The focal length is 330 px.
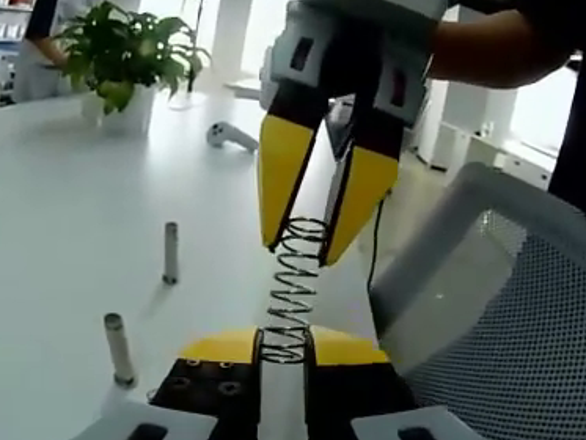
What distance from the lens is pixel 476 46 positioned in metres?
0.265

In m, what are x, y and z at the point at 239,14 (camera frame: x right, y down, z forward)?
(-0.843, -3.161, 4.409)

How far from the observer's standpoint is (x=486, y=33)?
0.262 m

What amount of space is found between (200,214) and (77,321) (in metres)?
0.235

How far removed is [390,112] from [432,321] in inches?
8.08

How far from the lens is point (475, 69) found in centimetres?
27.9

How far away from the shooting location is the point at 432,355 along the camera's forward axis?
0.796 feet

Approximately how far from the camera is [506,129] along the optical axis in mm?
3752

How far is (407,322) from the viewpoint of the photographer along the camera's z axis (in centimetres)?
29.3

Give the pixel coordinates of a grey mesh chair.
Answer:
(547, 318)

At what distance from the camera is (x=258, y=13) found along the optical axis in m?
4.402

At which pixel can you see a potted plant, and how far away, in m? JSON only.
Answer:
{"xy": [117, 52], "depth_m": 0.600}

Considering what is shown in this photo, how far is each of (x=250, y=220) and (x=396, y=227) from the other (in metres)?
2.150

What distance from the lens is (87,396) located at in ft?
0.521

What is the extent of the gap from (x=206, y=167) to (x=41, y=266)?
392 millimetres

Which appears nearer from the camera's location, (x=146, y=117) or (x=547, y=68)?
(x=547, y=68)

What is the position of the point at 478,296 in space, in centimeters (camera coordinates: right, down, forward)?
(14.7, 6.5, 23.2)

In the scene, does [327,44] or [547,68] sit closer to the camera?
[327,44]
